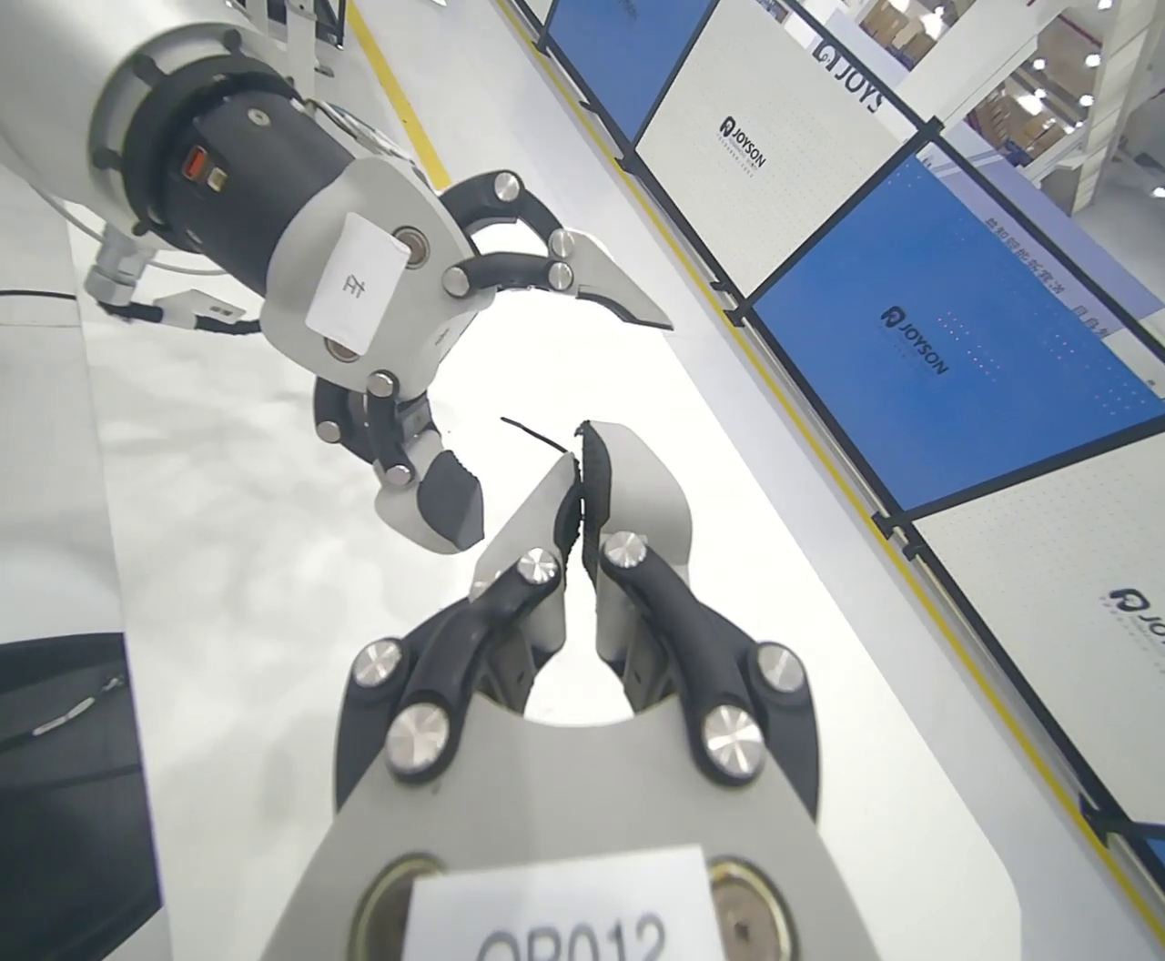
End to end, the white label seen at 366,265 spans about 0.039 m.
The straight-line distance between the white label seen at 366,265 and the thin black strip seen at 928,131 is 2.451 m.
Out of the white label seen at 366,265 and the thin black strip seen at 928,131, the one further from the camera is the thin black strip.
